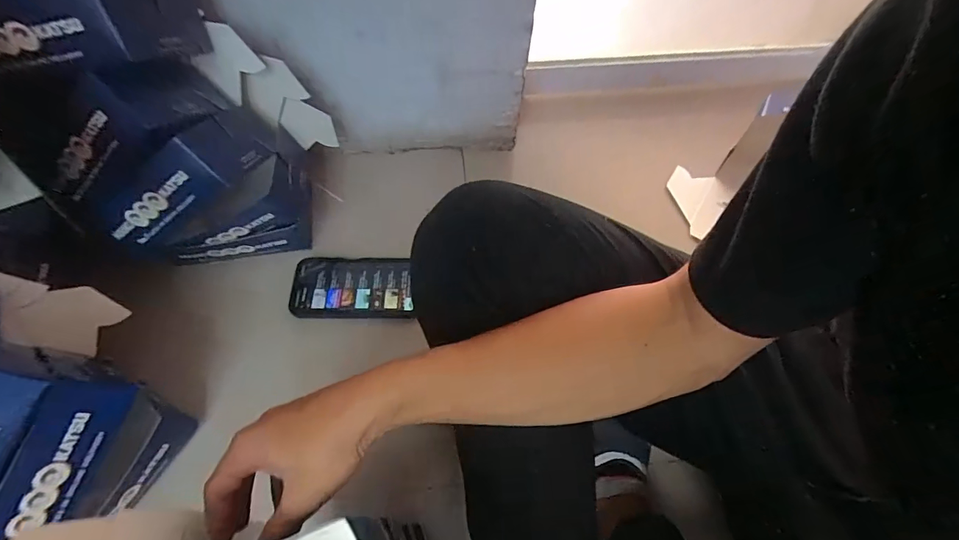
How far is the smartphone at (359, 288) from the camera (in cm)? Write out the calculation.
Opposite edges: (291, 288), (410, 288)
Actual size across the view ≈ 15.3 cm
Size in the image = 410 - 291 = 119 px
Focal length ≈ 430 px
Distance from the camera = focal length * actual size / size in the image = 430 * 15.3 / 119 = 55.3 cm
